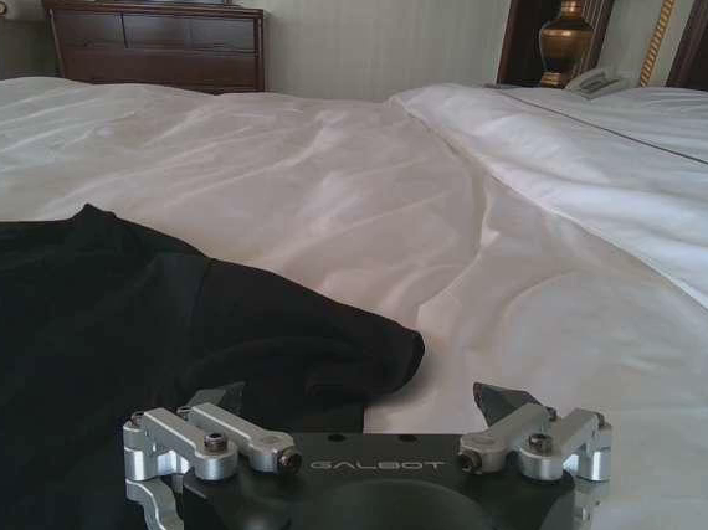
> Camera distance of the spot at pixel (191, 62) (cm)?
~267.9 cm
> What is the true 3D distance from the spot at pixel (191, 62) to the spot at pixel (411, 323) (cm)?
~278.0 cm
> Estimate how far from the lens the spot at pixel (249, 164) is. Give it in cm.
~69.6 cm
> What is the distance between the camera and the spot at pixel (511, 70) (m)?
~3.180 m
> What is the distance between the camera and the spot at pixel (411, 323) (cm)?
~33.1 cm
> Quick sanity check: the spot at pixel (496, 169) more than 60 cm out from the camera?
Yes
